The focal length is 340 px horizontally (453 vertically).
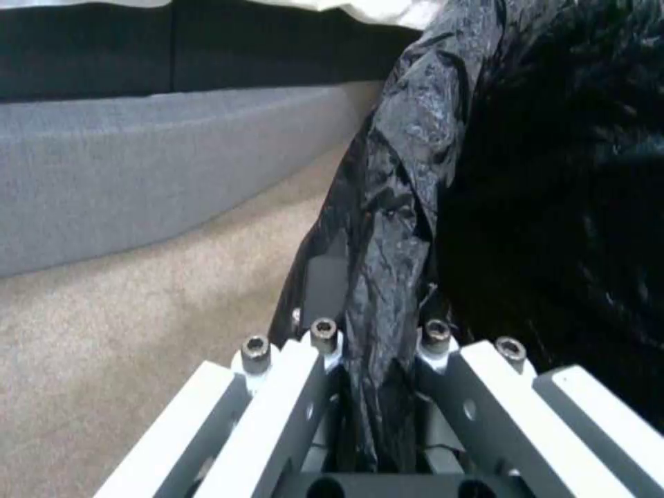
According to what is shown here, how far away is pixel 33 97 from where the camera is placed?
32.8cm

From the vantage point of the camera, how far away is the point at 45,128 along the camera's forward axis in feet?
1.096

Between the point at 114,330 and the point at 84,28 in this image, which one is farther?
the point at 114,330

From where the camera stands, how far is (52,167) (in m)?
0.354

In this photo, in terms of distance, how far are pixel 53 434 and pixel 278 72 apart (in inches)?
17.89

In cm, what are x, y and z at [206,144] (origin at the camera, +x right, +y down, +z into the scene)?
(-18.4, -11.4, 48.3)

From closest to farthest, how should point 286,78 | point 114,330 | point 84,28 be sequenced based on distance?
1. point 84,28
2. point 114,330
3. point 286,78

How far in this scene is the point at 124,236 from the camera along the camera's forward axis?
1.543ft

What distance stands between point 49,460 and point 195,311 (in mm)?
202

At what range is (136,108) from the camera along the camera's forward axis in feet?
1.301

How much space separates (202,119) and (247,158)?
4.68 inches

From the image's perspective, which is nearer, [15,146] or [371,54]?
[15,146]

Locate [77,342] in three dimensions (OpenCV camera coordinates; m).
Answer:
(-0.317, 0.086, 0.411)

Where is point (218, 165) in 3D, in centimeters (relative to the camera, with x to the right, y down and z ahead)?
(-17.9, -9.9, 52.3)

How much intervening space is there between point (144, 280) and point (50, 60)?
24.1cm

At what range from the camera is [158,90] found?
1.356ft

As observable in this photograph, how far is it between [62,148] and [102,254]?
0.146m

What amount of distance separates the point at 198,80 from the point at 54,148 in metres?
0.172

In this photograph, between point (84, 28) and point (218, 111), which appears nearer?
point (84, 28)

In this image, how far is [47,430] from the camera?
354 mm

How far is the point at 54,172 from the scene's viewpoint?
14.06 inches

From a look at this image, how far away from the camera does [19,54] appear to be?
0.985ft

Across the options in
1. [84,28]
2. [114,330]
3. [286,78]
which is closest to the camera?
[84,28]
